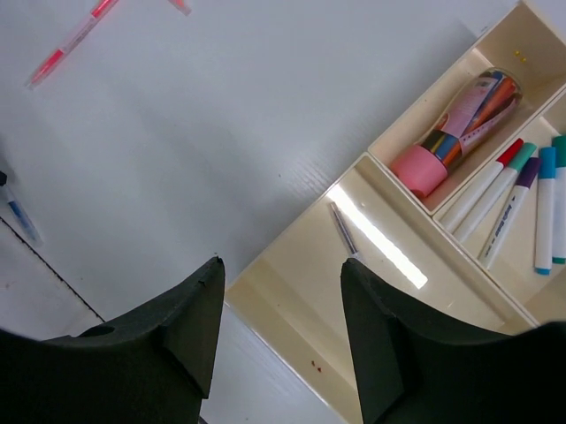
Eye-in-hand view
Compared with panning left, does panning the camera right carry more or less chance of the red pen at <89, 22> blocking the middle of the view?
less
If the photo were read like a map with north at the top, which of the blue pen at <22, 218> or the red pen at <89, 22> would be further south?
the blue pen
